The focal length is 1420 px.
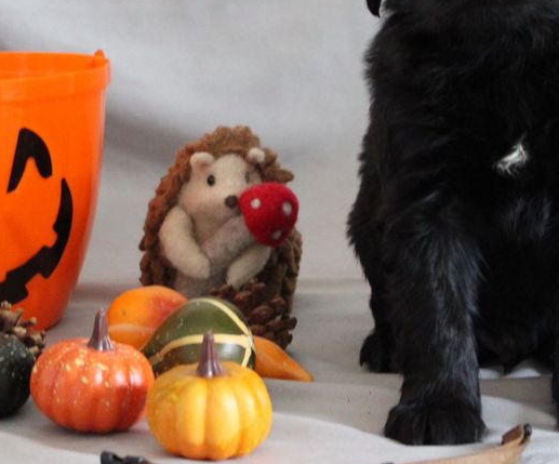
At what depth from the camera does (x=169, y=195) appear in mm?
2380

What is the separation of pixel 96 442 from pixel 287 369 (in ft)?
1.30

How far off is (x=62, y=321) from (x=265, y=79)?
106cm

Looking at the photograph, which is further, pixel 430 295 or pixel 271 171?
pixel 271 171

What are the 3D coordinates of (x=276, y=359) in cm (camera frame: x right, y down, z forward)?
(-1, 19, 216)

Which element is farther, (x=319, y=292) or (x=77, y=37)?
(x=77, y=37)

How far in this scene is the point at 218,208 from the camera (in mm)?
2337

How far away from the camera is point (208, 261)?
2346mm

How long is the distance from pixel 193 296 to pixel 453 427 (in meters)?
0.68

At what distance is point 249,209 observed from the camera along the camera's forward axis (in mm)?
2294

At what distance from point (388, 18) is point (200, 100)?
4.33ft

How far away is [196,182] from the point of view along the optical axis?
93.5 inches

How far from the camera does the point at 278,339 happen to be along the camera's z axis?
233 cm

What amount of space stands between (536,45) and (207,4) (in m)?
1.56

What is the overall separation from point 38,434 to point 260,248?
0.58 meters

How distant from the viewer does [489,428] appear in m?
1.92

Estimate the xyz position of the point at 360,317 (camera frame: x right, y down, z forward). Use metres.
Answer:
(0.14, 0.15, 2.54)

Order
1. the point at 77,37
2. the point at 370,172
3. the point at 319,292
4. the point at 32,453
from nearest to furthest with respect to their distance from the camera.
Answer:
the point at 32,453 → the point at 370,172 → the point at 319,292 → the point at 77,37

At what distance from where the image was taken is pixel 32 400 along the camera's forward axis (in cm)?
203

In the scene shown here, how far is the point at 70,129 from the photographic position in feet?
7.75

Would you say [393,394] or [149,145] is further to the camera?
[149,145]

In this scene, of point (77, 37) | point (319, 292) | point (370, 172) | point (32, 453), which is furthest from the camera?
point (77, 37)

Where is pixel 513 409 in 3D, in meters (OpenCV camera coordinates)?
(0.32, 0.24, 1.99)
